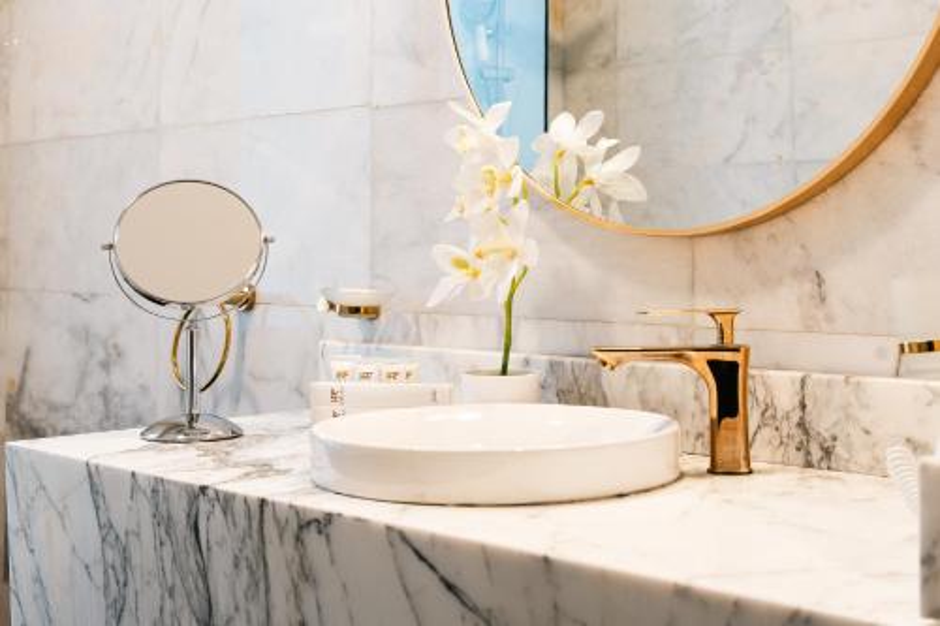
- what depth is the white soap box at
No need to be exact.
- 2.2 m
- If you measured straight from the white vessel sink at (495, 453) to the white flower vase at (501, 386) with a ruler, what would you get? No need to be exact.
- 0.4 m
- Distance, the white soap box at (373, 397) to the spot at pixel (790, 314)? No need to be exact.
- 0.5 m
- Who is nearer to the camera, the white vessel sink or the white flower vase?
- The white vessel sink
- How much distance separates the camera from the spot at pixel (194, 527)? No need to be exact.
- 2.0 m
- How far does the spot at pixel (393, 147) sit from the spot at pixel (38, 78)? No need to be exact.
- 1.0 m
